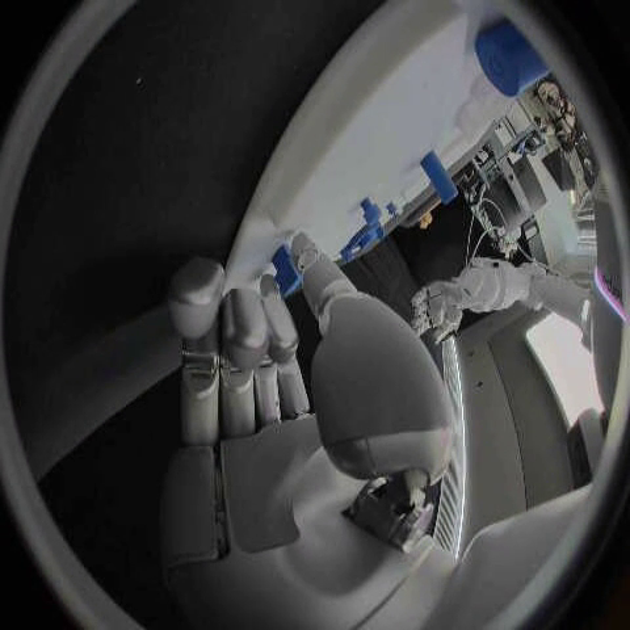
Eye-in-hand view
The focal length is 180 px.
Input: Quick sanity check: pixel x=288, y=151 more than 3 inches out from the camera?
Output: no
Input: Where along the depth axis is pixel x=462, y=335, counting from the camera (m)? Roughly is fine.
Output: ~2.56 meters
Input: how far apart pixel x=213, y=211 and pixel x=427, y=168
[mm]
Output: ~161 millimeters
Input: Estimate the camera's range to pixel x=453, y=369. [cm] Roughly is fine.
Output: ~233 centimeters
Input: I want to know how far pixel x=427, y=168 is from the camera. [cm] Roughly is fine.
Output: ~11 centimeters
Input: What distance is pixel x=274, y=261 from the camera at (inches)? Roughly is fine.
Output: ~5 inches
